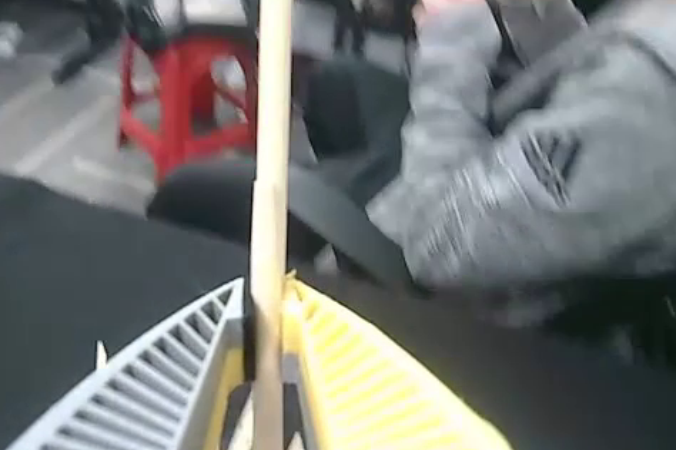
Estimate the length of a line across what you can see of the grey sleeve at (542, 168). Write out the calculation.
True span ≈ 26.7 cm
Endpoints: (402, 136), (665, 196)
Apparent span = √((665 - 402)² + (196 - 136)²) = 270 px
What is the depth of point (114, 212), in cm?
63.3
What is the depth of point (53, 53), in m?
2.243
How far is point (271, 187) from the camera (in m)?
0.135
